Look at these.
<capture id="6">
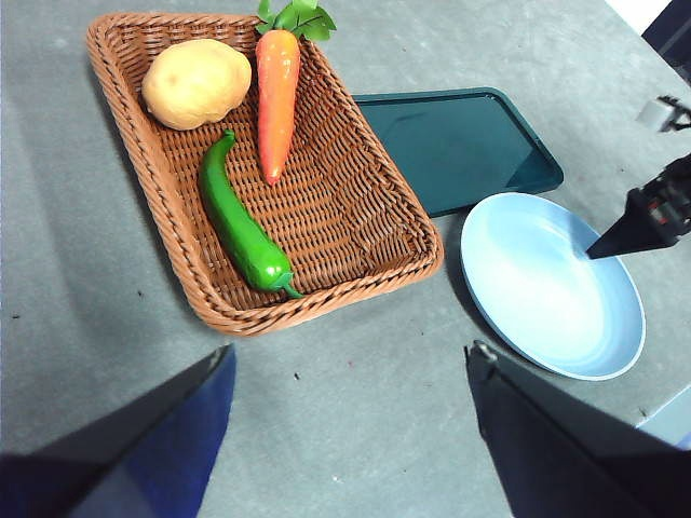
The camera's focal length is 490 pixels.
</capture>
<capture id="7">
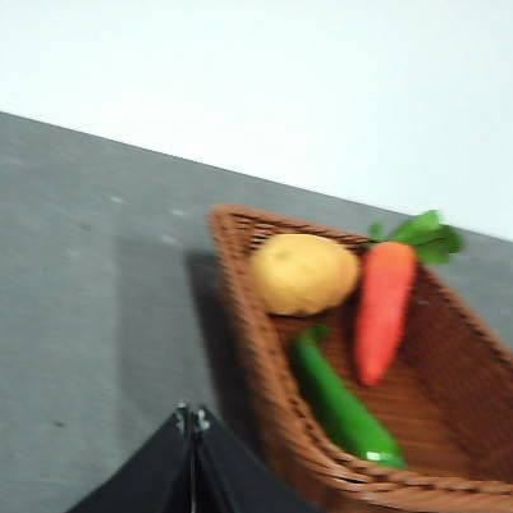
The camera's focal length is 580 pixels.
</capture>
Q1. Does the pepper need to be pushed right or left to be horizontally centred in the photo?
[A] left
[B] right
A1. A

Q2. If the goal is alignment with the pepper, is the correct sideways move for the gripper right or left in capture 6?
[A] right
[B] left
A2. B

